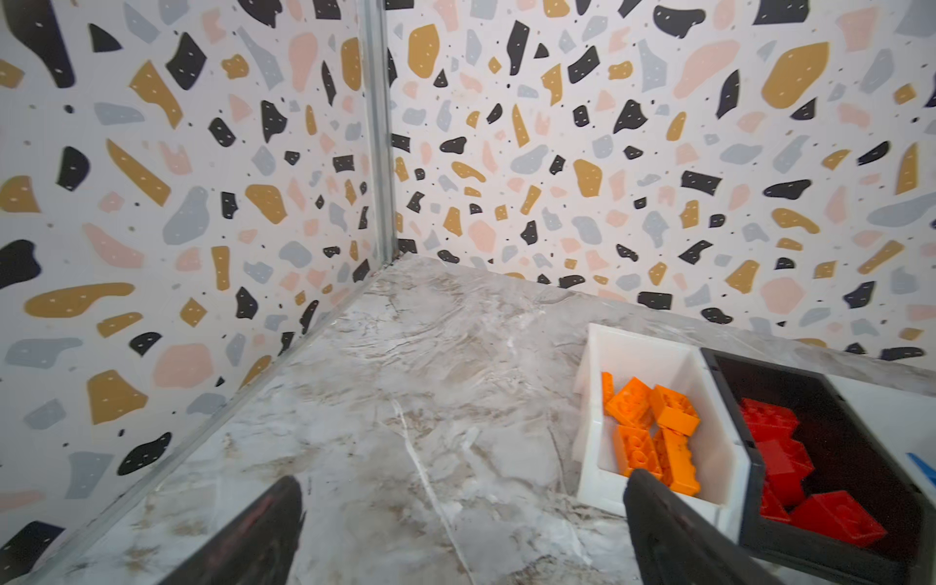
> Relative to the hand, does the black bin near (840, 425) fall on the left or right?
Right.
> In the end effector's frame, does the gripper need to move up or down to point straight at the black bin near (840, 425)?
Down.
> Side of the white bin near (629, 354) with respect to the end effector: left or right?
Right.
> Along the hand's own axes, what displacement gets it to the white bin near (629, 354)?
Right: 0.203 m / down: 0.133 m / forward: 0.262 m.
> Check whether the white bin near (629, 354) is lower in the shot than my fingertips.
No.
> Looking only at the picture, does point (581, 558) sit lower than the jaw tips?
Yes.
